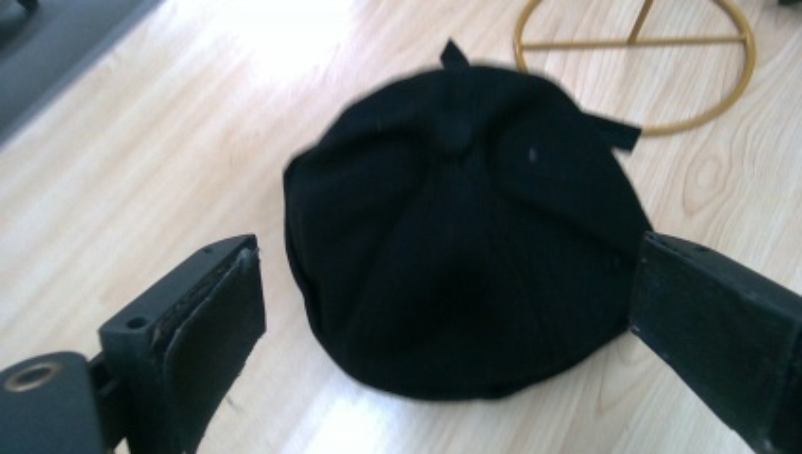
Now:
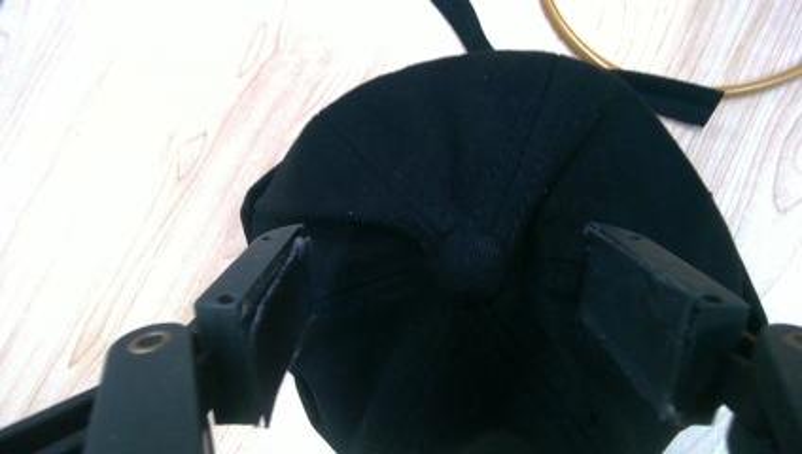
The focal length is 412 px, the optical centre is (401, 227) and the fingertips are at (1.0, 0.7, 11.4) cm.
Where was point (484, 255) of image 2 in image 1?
[461, 127]
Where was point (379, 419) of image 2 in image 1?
[377, 293]
